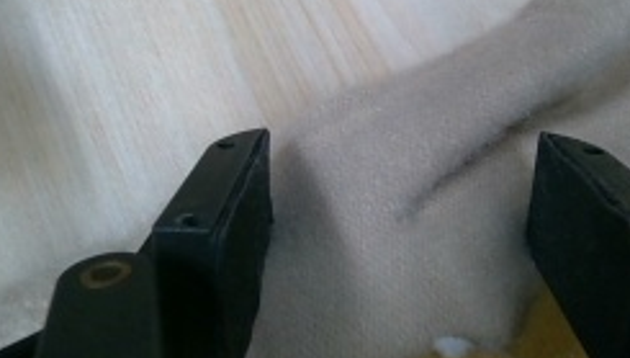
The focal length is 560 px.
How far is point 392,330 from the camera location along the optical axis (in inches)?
3.84

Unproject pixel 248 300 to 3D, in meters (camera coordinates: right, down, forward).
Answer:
(-0.010, 0.018, 0.086)

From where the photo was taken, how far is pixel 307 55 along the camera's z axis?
5.30 inches

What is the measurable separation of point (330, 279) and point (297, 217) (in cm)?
1.3

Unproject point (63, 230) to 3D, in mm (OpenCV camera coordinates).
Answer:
(-59, 12, 135)

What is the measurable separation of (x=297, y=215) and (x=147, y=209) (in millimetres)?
46

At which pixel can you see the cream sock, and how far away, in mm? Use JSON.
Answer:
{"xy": [407, 209], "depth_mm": 102}

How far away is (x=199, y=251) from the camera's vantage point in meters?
0.070

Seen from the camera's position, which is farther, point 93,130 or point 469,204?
point 93,130

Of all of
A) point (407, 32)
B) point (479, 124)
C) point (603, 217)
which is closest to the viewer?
point (603, 217)

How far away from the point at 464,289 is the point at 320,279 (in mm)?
26

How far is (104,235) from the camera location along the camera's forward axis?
0.135 m

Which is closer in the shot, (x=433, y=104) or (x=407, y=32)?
(x=433, y=104)

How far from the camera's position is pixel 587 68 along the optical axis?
105 millimetres

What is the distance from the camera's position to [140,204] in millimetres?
135

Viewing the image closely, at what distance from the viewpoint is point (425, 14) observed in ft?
0.439

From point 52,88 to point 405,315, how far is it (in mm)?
99

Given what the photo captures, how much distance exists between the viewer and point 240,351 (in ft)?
0.267
